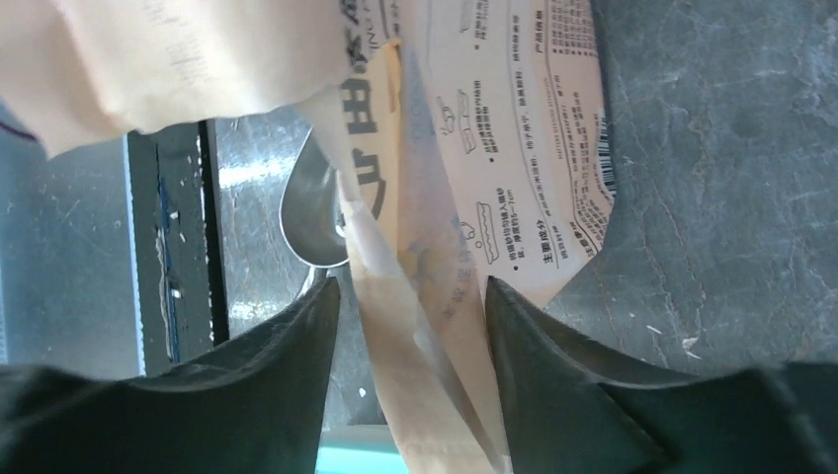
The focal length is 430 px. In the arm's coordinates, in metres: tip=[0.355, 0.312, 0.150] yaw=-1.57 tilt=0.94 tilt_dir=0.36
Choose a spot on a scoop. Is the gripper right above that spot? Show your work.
Scoop: at (309, 209)
Going straight down, the gripper lands at: (507, 260)
Error right in the image ≈ -0.146 m
Error up in the image ≈ 0.035 m
Image right, in the arm's axes = (cos(yaw), sin(yaw)) = (cos(-1.57), sin(-1.57)) = (0.001, -1.000)
Image up, in the arm's axes = (-sin(yaw), cos(yaw)) = (1.000, 0.001)
Move = error right · image right + error up · image up = -0.146 · (0.001, -1.000) + 0.035 · (1.000, 0.001) = (0.035, 0.146) m
Target = tip + move = (0.355, 0.312) + (0.035, 0.146) = (0.390, 0.458) m
Length of the move = √(0.035² + 0.146²) = 0.150 m
Lined up (within 0.02 m)? 0.150 ≥ 0.02, so no
